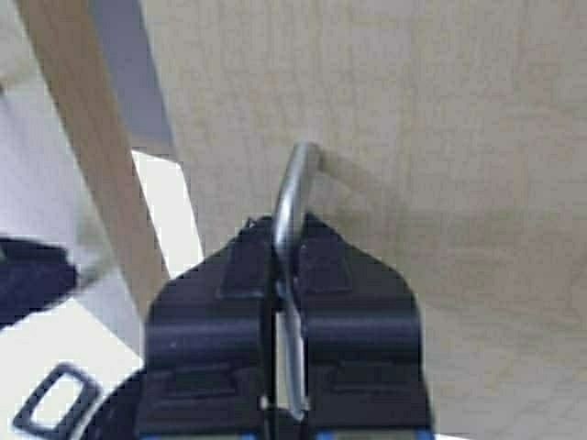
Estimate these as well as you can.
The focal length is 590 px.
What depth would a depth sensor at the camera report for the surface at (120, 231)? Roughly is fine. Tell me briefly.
Close to 247 millimeters.
